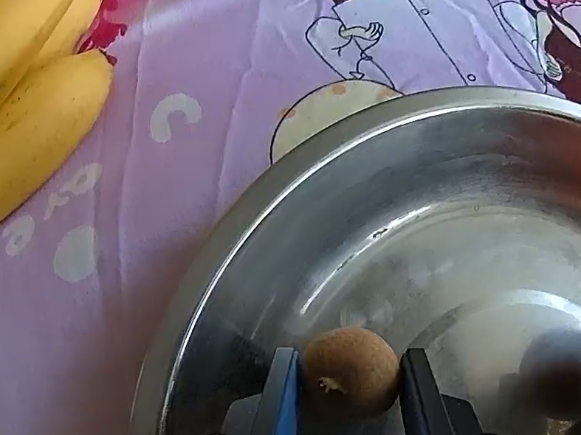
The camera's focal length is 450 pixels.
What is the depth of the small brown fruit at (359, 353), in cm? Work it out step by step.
Actual size ~ 1.9 cm
Edge pixels: (336, 394), (372, 331)
Size in pixels = sqrt((372 - 336)**2 + (394 - 331)**2) = 73 px
Depth = focal length * actual size / size in pixels = 450 * 1.9 / 73 = 11.7 cm
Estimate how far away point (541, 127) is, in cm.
14.1
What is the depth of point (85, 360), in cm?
12.2
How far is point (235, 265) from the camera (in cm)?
10.9
